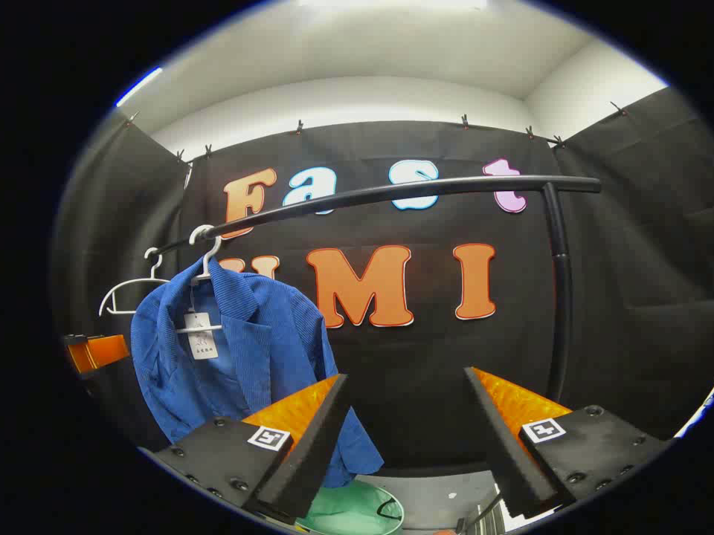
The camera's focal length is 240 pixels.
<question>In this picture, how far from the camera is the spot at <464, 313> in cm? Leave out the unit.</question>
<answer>78.4</answer>
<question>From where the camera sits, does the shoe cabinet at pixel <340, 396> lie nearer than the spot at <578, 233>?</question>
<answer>not in this picture</answer>
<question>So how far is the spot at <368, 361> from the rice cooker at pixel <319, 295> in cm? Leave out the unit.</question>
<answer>rice cooker not found</answer>
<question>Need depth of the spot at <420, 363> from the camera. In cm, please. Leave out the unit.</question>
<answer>79.6</answer>
